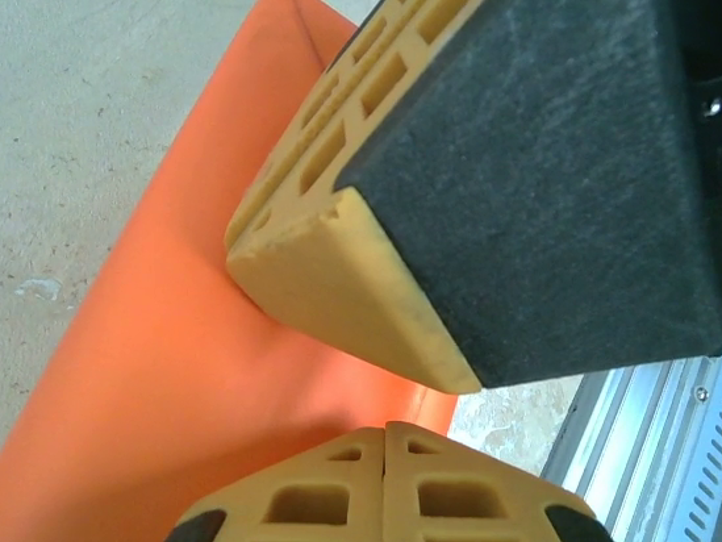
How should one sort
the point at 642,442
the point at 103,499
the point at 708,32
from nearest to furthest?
the point at 708,32
the point at 103,499
the point at 642,442

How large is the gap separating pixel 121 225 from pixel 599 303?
21.4cm

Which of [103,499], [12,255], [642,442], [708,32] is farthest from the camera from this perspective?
[642,442]

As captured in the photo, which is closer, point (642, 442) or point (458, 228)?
point (458, 228)

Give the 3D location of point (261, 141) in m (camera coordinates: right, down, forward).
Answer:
(-0.019, -0.024, 0.096)

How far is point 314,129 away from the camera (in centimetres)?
7.3

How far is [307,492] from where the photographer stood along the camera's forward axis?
7.3cm

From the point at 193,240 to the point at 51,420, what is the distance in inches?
1.33

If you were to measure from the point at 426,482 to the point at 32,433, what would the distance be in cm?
5.8

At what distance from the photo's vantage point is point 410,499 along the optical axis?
66 millimetres

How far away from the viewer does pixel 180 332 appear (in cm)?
8.4

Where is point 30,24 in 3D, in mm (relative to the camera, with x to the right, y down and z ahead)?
(-145, -108, 225)

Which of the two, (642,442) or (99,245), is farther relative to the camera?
(642,442)

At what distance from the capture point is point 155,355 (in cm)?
8.2

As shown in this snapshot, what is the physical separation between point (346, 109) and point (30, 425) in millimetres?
65

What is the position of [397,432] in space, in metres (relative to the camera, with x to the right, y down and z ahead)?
(0.006, 0.027, 0.086)

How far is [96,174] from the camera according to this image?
226mm

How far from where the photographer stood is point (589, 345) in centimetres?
6.5

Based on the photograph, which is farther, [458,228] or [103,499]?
[103,499]

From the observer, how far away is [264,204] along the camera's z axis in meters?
0.076

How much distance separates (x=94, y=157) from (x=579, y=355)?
225 mm

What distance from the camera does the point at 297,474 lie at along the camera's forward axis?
0.074 metres
